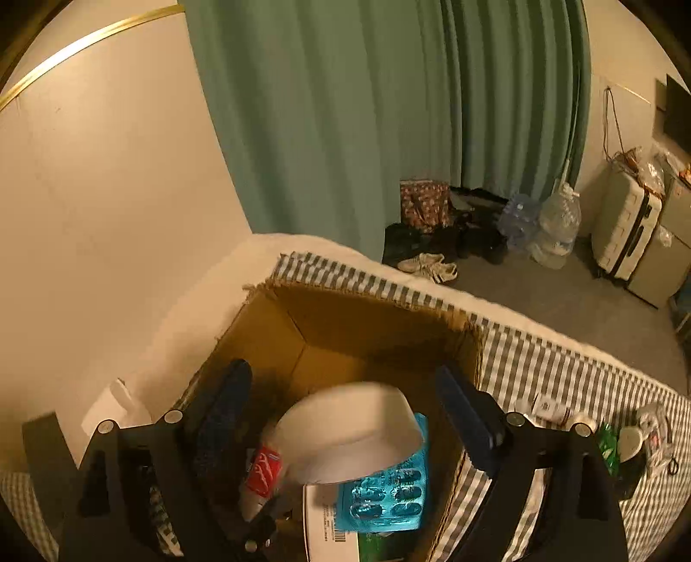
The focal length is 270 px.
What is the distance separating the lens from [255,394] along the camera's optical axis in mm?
269

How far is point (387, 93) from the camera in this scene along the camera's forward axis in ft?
2.694

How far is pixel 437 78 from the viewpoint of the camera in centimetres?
107.9

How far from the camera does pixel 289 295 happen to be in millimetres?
262

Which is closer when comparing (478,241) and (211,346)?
(211,346)

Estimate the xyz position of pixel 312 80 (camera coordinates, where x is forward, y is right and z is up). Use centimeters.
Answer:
(53.1, -8.6, 54.6)

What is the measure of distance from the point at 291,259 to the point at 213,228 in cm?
17.3

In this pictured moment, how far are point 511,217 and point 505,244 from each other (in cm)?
14.9

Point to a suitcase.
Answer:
[626, 225]

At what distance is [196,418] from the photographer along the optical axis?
67 millimetres

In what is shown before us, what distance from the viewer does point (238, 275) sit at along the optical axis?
0.472m

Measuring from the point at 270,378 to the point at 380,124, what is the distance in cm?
94.0

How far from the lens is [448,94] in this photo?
48.01 inches

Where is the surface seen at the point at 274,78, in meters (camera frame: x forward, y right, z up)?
(0.453, -0.165, 0.486)

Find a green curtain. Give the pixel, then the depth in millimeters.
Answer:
(367, 108), 725 millimeters

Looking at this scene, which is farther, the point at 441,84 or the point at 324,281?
the point at 441,84

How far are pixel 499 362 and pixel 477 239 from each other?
1099mm

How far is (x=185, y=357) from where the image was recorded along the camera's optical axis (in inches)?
14.71
